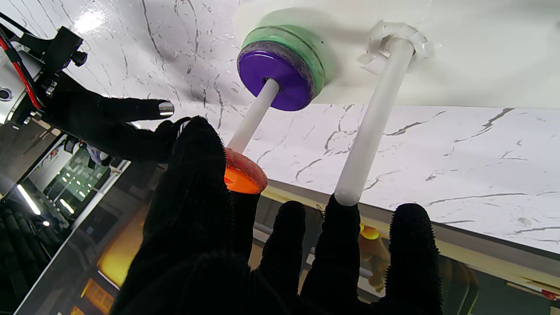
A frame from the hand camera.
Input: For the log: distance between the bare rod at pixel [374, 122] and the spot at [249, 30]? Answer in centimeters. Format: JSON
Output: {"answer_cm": 10.6}
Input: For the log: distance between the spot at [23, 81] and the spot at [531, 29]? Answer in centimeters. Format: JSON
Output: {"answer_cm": 35.2}
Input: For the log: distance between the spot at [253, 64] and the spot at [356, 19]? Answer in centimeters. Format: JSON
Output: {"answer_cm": 6.2}
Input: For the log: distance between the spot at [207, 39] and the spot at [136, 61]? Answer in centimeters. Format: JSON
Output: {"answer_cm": 18.4}
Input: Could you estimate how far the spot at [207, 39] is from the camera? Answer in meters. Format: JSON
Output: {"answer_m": 0.240}
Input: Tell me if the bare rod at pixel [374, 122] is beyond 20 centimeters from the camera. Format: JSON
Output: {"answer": false}
